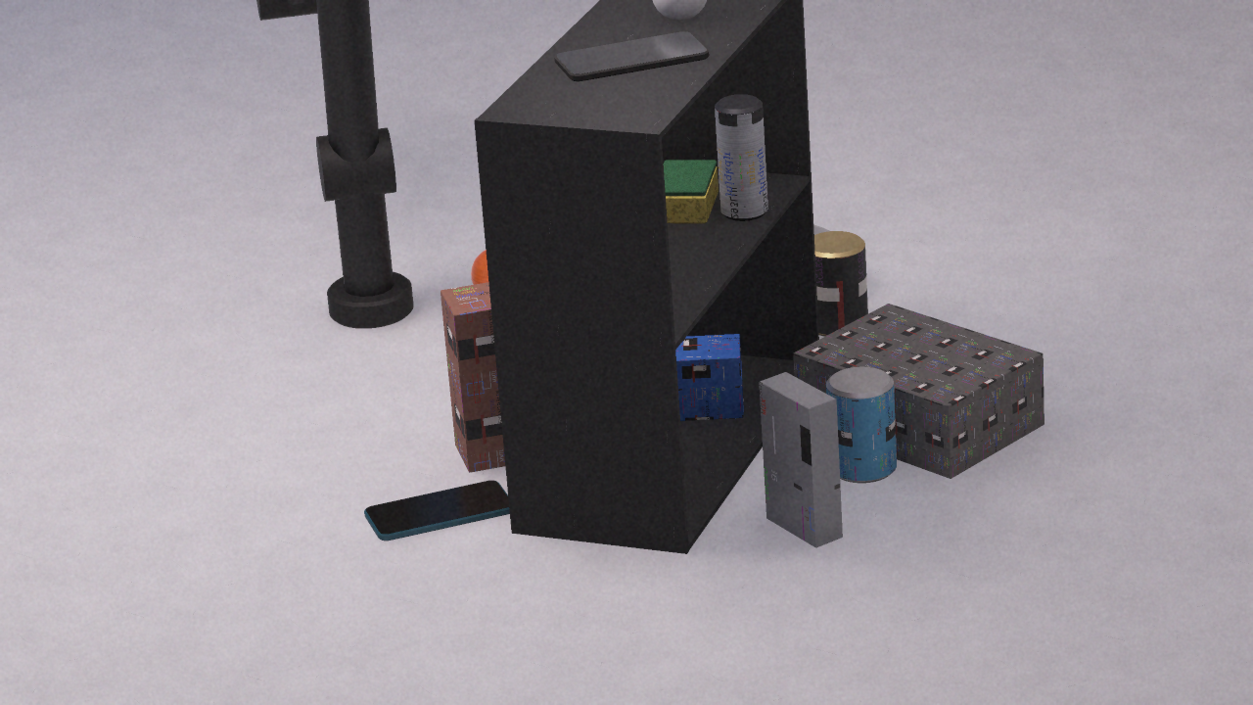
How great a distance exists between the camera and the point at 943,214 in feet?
14.970

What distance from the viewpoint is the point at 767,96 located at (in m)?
4.052

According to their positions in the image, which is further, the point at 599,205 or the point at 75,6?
the point at 75,6

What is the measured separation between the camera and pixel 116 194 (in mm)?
4811

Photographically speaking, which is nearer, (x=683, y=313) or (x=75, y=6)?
(x=683, y=313)

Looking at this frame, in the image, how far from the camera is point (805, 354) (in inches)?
157.72

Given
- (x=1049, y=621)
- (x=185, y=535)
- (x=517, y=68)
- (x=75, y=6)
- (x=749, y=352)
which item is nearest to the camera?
(x=1049, y=621)

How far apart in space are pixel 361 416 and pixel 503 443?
1.234 ft

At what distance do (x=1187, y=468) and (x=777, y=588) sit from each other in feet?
1.658

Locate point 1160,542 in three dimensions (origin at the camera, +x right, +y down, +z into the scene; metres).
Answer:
(0.562, 0.200, 3.744)

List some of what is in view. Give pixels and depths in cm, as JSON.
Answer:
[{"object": "can", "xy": [741, 157], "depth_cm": 393.5}]

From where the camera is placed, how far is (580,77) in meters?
3.732

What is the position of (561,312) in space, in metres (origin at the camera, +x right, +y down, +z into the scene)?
(-0.068, -0.041, 3.716)

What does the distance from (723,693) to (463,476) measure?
0.576 m

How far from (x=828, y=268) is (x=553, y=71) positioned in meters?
0.580

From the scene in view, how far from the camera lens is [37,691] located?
3619 millimetres

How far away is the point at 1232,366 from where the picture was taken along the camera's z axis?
4.111 metres

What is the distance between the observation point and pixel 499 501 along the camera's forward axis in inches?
153.94
